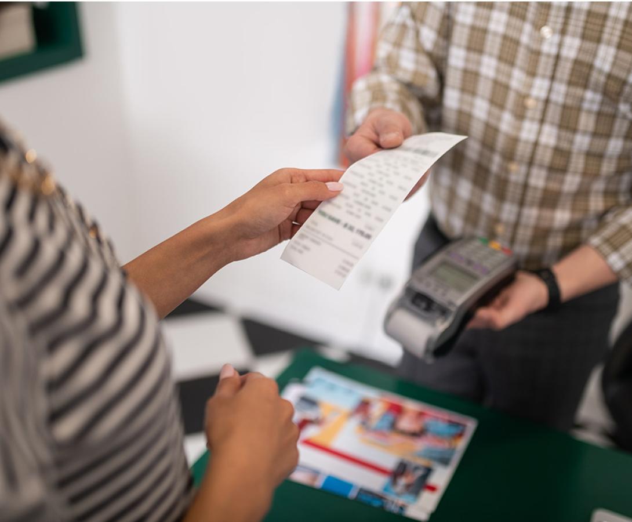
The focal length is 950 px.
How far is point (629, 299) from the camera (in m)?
1.948
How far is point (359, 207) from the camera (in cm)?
111.3
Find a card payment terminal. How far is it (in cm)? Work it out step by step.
Position in the image: (447, 294)
Endpoints: (399, 341), (499, 245)
Apparent size = sqrt((499 - 399)^2 + (341 - 245)^2) = 139 px
Actual size ≈ 18.9 cm
Depth = focal length * actual size / apparent size = 950 * 18.9 / 139 = 129.2 cm
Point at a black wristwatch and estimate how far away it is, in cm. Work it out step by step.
Position in the image: (550, 287)
Endpoints: (543, 268), (556, 309)
Apparent size = sqrt((556 - 543)^2 + (309 - 268)^2) = 43 px
Actual size ≈ 6.2 cm
Depth = focal length * actual size / apparent size = 950 * 6.2 / 43 = 137.0 cm
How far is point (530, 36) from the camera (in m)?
1.351
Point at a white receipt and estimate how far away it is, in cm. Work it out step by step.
Position in the image: (363, 208)
Endpoints: (302, 269), (437, 132)
Apparent size = sqrt((437 - 302)^2 + (269 - 132)^2) = 192 px
Actual size ≈ 22.6 cm
Depth = focal length * actual size / apparent size = 950 * 22.6 / 192 = 111.8 cm
